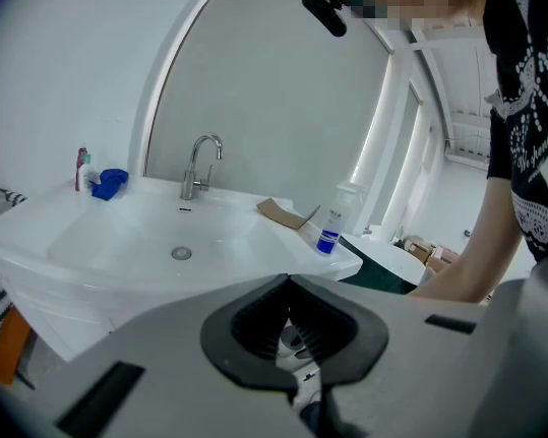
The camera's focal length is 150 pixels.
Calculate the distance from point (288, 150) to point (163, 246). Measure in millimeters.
834 mm
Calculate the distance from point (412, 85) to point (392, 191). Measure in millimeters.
1522 mm
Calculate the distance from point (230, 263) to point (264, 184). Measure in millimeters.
580 mm
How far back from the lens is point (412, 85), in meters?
1.055 m
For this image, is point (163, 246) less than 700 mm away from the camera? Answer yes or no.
Yes
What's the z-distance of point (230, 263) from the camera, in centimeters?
51.2 cm
